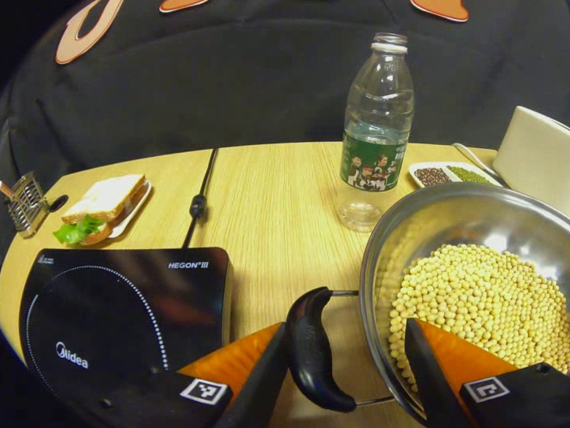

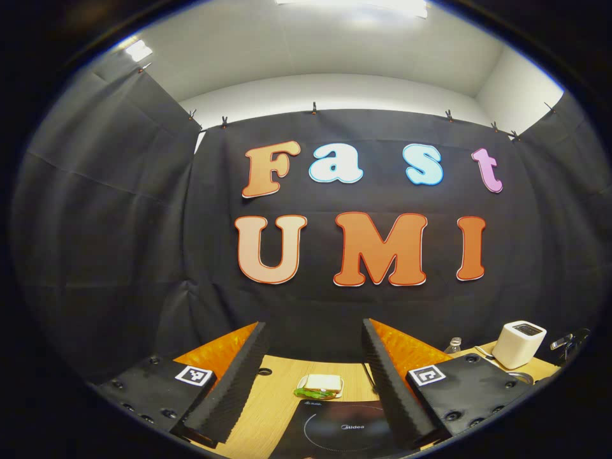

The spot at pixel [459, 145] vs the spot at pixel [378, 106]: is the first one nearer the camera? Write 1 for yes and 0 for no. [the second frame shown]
1
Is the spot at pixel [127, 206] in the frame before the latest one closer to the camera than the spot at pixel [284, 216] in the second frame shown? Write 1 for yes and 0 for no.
1
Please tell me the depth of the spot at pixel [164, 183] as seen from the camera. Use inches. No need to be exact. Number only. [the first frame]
15
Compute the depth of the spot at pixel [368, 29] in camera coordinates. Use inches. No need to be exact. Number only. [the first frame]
13
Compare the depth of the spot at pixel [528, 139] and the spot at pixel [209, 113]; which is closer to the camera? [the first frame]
spot at pixel [528, 139]
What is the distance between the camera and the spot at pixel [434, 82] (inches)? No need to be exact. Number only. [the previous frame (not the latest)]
16
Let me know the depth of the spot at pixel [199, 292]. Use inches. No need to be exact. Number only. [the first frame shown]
6
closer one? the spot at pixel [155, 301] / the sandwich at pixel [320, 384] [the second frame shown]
sandwich at pixel [320, 384]
